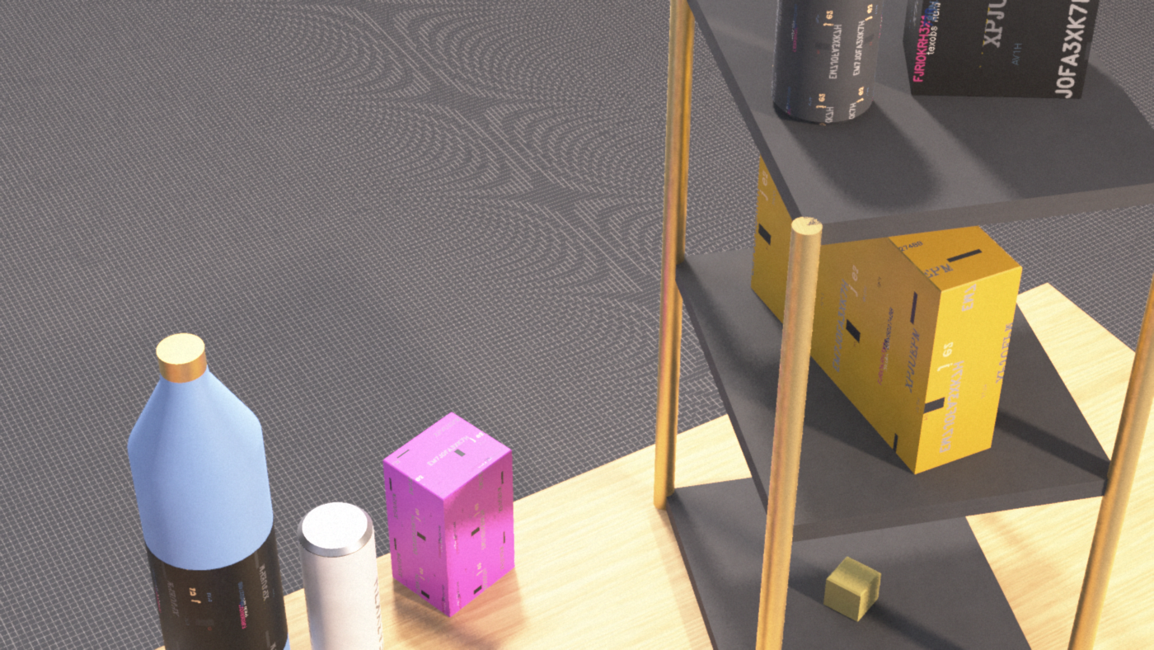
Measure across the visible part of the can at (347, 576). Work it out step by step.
Physical size: about 5.2 cm
Opposite edges: (302, 581), (376, 574)
Size in the image = sqrt((376 - 302)^2 + (581 - 574)^2) = 74 px
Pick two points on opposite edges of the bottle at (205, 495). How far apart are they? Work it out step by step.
Physical size: about 8.6 cm
Opposite edges: (138, 504), (268, 487)
Size in the image = sqrt((268 - 138)^2 + (504 - 487)^2) = 131 px
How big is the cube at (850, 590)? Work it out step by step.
Physical size: about 3.9 cm
Opposite edges: (839, 612), (864, 565)
Size in the image = sqrt((864 - 839)^2 + (612 - 565)^2) = 53 px
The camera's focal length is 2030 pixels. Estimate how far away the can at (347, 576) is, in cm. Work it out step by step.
Distance from the camera = focal length * physical size / size in the image = 2030 * 5.2 / 74 = 142.6 cm
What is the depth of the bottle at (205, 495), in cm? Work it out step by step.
Distance from the camera = focal length * physical size / size in the image = 2030 * 8.6 / 131 = 133.3 cm
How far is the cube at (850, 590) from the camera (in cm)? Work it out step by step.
Distance from the camera = focal length * physical size / size in the image = 2030 * 3.9 / 53 = 149.4 cm
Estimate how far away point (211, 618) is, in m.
1.385
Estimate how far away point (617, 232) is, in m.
3.378
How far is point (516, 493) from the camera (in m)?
2.896
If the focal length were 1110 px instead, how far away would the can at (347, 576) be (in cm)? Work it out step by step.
Distance from the camera = focal length * physical size / size in the image = 1110 * 5.2 / 74 = 78.0 cm
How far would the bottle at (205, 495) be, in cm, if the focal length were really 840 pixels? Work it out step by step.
Distance from the camera = focal length * physical size / size in the image = 840 * 8.6 / 131 = 55.1 cm
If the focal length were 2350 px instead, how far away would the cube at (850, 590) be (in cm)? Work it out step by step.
Distance from the camera = focal length * physical size / size in the image = 2350 * 3.9 / 53 = 172.9 cm
